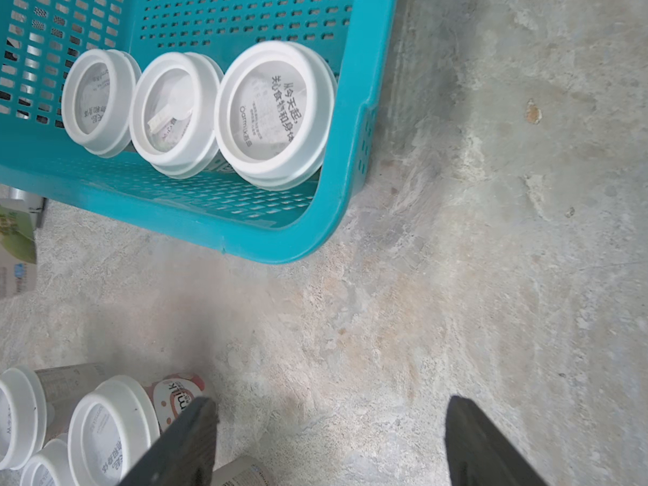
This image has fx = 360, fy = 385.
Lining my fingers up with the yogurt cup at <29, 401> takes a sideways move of 239 mm to the left.
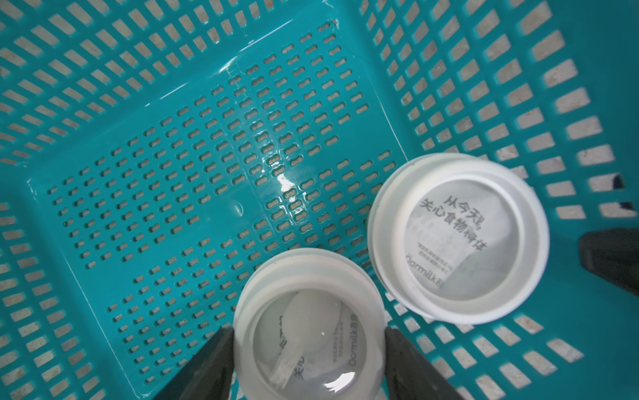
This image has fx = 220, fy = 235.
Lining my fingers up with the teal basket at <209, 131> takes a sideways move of 83 mm to the left.
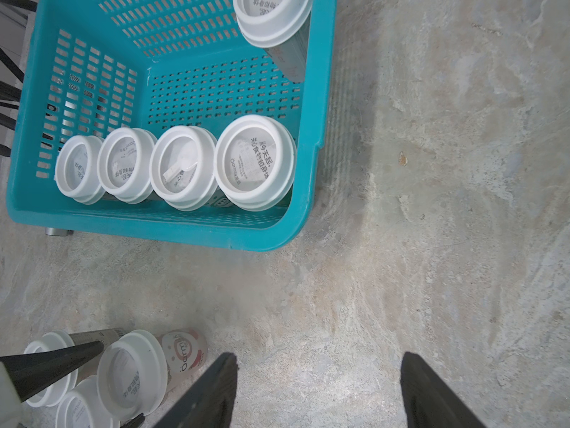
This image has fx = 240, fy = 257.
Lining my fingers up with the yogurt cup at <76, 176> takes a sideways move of 286 mm to the left.
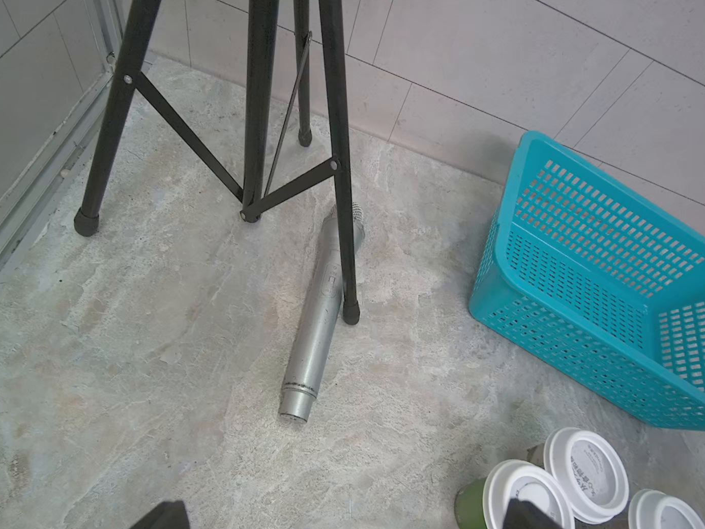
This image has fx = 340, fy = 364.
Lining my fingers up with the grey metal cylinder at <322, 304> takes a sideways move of 26 mm to the left.
